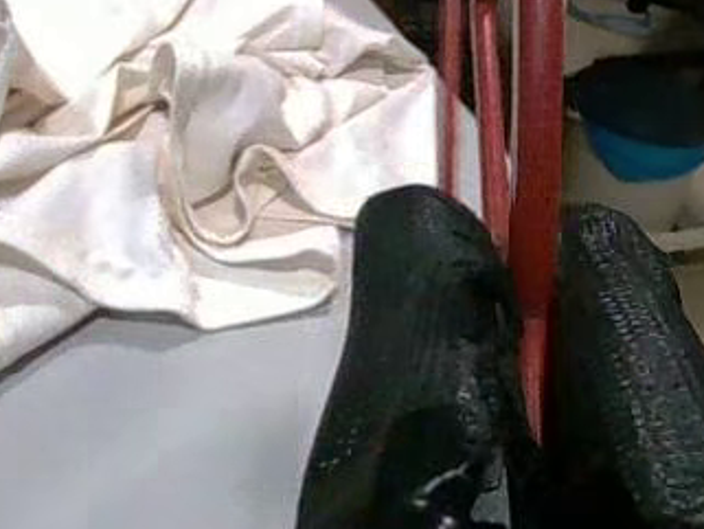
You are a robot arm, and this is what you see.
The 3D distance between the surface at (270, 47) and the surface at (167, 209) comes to 124 mm.
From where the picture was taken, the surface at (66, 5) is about 367 mm away.
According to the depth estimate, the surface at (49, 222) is 299 mm from the camera.
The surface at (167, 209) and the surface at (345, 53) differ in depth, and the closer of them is the surface at (167, 209).
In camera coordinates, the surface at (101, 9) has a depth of 374 mm.
